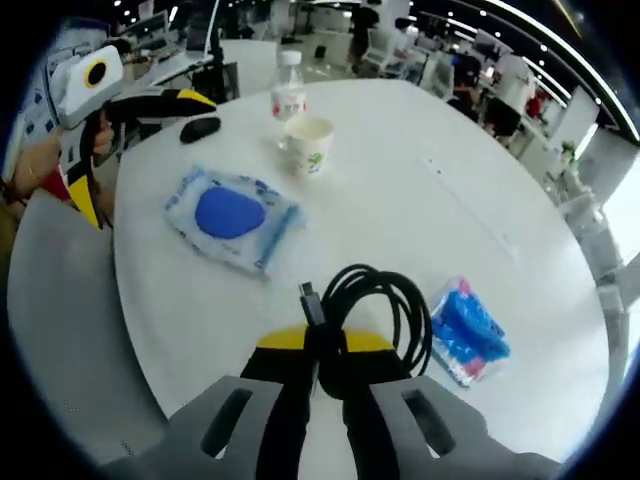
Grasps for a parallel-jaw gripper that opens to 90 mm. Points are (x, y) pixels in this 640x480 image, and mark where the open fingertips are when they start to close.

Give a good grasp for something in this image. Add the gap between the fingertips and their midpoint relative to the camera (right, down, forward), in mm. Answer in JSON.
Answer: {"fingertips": [[278, 144], [336, 147]], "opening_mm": 87, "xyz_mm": [-25, -134, 294]}

